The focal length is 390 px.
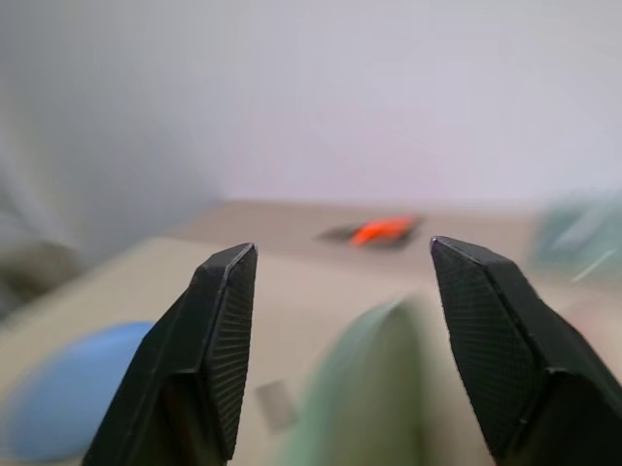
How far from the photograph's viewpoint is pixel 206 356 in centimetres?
6.1

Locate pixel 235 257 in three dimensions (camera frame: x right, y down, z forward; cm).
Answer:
(-1.5, 0.5, 8.1)

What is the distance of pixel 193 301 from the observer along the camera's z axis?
6.9 cm

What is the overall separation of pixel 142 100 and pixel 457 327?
3.180ft

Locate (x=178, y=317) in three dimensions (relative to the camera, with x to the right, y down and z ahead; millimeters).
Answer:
(-22, 15, 66)

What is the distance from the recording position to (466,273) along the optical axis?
0.081m

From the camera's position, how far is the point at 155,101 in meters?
0.879

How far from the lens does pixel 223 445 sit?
6.6 centimetres

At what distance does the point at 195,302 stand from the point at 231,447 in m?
0.028

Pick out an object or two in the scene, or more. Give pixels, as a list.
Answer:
- green plate [374, 389]

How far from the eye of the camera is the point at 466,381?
0.268 ft

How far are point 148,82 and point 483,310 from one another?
948mm

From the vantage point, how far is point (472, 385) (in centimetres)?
7.9

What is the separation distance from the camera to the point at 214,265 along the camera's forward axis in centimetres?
7.7

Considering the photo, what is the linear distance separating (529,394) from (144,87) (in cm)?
97.7
